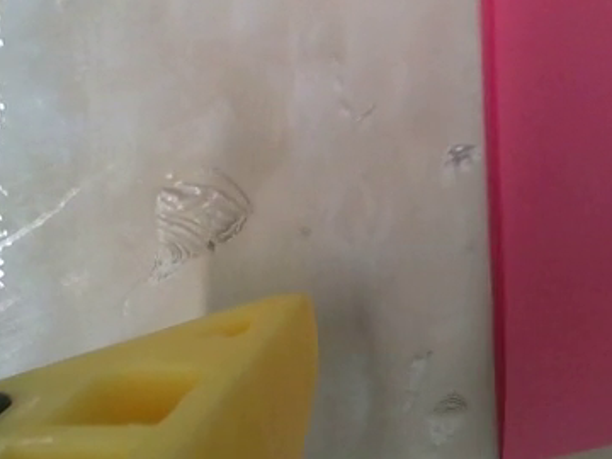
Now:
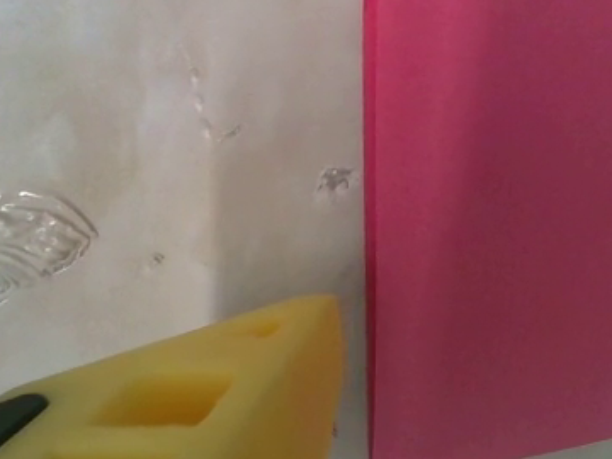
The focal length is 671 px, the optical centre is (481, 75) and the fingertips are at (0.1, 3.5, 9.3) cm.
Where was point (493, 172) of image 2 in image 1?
[598, 149]
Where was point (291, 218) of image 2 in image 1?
[421, 193]
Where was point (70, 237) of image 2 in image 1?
[231, 210]
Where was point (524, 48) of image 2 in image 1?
out of view
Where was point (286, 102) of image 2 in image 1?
[415, 83]
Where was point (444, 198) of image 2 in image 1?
[557, 172]
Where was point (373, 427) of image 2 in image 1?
[502, 403]
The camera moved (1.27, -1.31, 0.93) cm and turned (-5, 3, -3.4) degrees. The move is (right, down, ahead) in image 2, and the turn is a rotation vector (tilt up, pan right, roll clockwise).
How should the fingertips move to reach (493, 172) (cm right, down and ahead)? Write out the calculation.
In image 1: (598, 149)
Lens distortion: small
With the camera's turn undone = (598, 149) rotated by (5, -3, 3.4) degrees = (559, 96)
Shift in y = 96 − 172 = -76 px
Pixels from centre = 96 − 75 = 21 px
Depth = (focal length × move down − pixels from centre × move ahead) / shift = (671 × (-1.31) − 21 × 0.93) / (-76) = (-879.01 − 19.53) / (-76) = -898.54 / (-76) = 11.8 cm
Right of the camera = (x − centre x) × depth / focal length = (493 − 481) × 11.8 / 671 = 0.2 cm
Down from the camera = (y − centre y) × depth / focal length = (172 − 75) × 11.8 / 671 = 1.7 cm
From the fingertips = (right, down, depth) − fingertips = (0.2, 1.7, 11.8) − (0.1, 3.5, 9.3) = (0.1, -1.8, 2.5) cm
Between the fingers? no
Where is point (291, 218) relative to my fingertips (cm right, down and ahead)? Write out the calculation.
In image 1: (421, 193)
Lens distortion: small
With the camera's turn undone = (421, 193) rotated by (5, -3, 3.4) degrees = (381, 129)
Shift in x = 381 − 291 = 90 px
Pixels from centre = 381 − 481 = -100 px
Depth = (focal length × move right − pixels from centre × move ahead) / shift = (671 × 1.27 − (-100) × 0.93) / 90 = (852.17 − (-93)) / 90 = 945.17 / 90 = 10.5 cm
Right of the camera = (x − centre x) × depth / focal length = (291 − 481) × 10.5 / 671 = -3.0 cm
Down from the camera = (y − centre y) × depth / focal length = (218 − 75) × 10.5 / 671 = 2.2 cm
From the fingertips = (right, down, depth) − fingertips = (-3.0, 2.2, 10.5) − (0.1, 3.5, 9.3) = (-3.1, -1.3, 1.2) cm
Between the fingers? no
